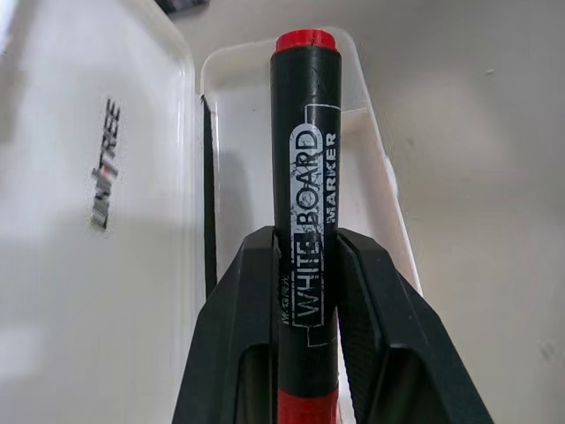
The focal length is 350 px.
The red whiteboard marker seen at (305,202) and point (152,153): which is further from the camera? Use a full sentence.
=> Depth comparison of the red whiteboard marker seen at (305,202) and point (152,153): the farther is point (152,153).
98 mm — is point (421,314) closer than that to the camera?
=> Yes
How far does point (221,114) lie from the point of view of this shot? Tell me briefly.
=> From the lens, point (221,114) is about 212 mm away.
